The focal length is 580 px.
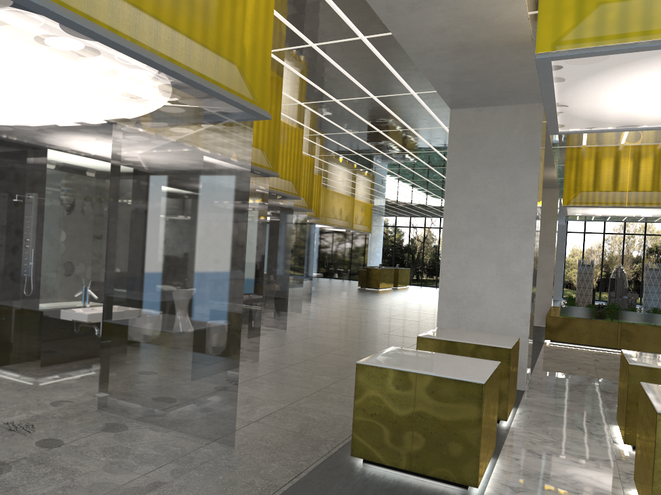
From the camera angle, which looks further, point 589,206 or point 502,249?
point 589,206

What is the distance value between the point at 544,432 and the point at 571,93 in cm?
480

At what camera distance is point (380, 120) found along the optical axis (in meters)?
16.0

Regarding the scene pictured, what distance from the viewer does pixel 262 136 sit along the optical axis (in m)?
11.4

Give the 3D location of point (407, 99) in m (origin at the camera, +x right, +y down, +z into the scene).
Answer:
(1.65, -3.33, 13.76)

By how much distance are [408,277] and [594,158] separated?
103ft

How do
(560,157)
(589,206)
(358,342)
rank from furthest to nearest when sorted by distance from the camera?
(560,157) > (589,206) > (358,342)

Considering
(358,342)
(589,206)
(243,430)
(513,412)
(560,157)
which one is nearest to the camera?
(243,430)

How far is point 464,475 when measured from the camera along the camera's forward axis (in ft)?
20.5

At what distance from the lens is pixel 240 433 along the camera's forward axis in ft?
23.6

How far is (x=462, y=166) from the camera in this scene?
12.4m

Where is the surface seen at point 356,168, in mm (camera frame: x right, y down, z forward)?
(989, -3254, 24894)

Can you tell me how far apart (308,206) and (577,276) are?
359 inches

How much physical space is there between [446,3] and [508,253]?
590 centimetres

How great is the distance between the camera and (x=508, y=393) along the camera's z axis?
9011 mm

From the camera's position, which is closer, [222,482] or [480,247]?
[222,482]

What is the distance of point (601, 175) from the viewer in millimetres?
18940

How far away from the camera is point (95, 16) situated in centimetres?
403

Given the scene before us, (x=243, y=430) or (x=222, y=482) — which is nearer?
(x=222, y=482)

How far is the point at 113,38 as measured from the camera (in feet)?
13.7

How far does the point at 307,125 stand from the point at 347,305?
12304 mm

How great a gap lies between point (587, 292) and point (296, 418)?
1576 centimetres

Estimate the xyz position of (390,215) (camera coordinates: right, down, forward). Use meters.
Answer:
(4.94, -2.73, 52.35)
